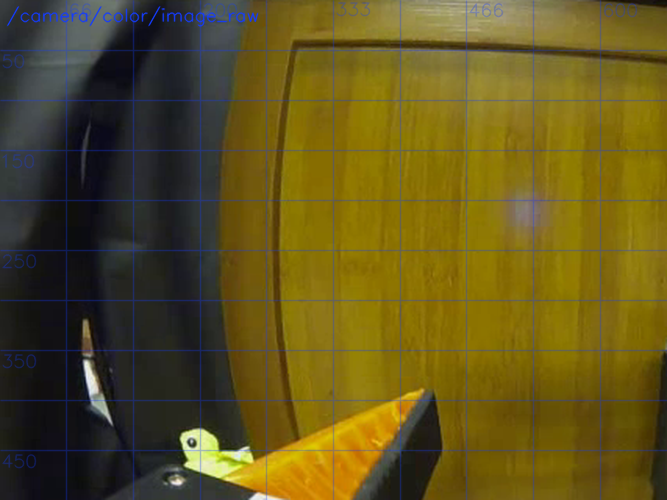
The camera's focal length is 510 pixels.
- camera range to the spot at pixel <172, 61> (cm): 64
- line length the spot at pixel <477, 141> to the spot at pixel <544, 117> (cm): 3
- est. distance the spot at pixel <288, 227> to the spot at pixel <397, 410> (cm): 12
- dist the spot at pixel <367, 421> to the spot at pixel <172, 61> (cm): 65
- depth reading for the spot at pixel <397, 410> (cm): 15
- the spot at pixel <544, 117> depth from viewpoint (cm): 20
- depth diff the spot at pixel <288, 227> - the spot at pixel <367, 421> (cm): 10
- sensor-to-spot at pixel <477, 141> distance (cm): 21
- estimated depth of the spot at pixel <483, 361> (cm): 22
